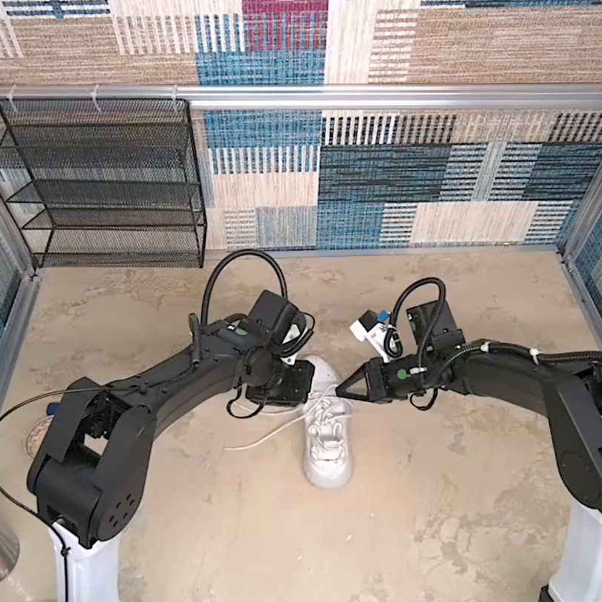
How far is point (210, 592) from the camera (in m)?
0.809
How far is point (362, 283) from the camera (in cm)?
118.7
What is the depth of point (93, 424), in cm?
55.9
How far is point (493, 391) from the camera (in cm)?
69.2
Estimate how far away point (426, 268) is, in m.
1.209
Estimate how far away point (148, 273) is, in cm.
120.3
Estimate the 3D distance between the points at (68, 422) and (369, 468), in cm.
54.8
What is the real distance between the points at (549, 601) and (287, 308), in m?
0.481
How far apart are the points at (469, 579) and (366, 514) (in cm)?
16.8
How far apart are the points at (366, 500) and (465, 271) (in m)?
0.551
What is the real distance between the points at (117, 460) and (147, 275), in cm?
74.4
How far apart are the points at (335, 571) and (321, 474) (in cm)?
13.7
